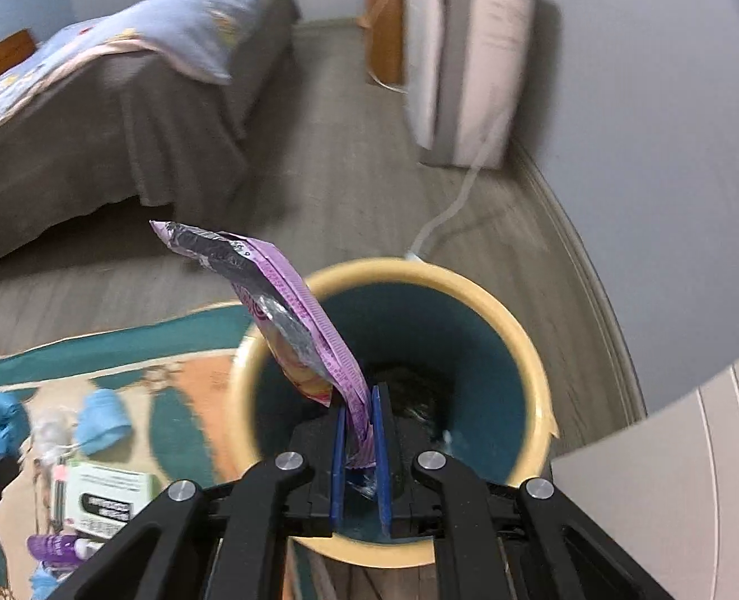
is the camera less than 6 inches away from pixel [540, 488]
yes

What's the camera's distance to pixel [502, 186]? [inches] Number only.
32.5

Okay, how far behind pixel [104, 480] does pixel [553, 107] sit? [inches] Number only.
16.3

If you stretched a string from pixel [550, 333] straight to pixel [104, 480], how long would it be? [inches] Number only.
27.1

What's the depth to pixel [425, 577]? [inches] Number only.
14.1

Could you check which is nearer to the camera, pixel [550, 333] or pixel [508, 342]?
pixel [508, 342]

